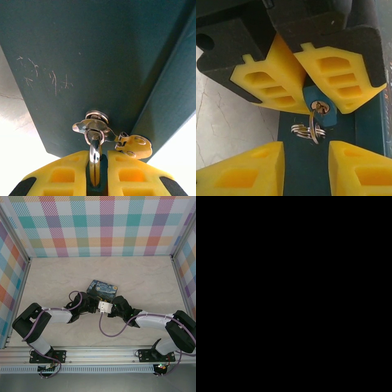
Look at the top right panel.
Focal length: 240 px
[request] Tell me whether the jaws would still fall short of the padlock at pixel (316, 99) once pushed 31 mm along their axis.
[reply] No.
